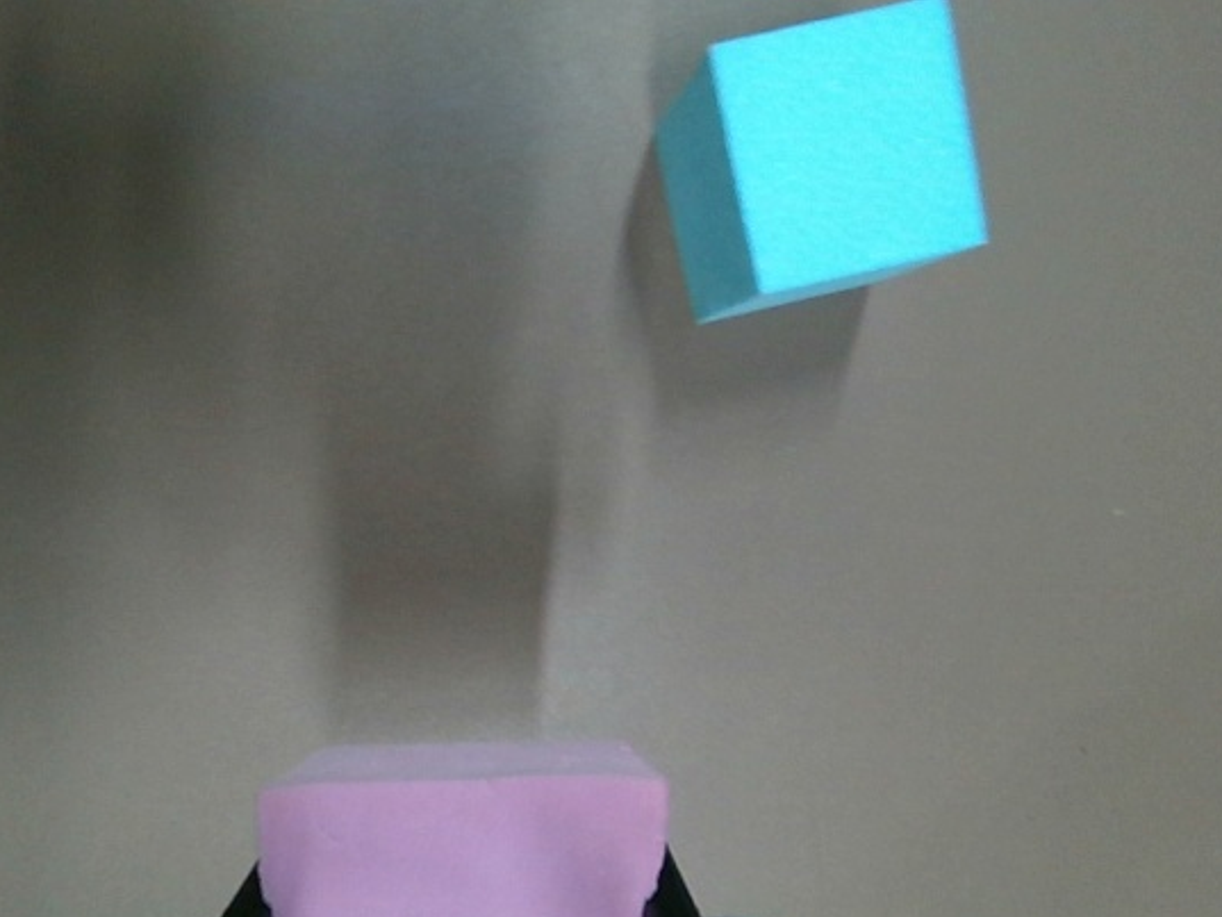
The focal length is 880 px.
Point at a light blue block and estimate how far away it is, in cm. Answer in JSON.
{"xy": [820, 167], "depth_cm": 20.9}
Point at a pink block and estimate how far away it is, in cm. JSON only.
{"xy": [460, 890], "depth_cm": 12.3}
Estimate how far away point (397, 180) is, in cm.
25.9
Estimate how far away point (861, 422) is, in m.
0.279
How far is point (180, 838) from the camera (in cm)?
27.6
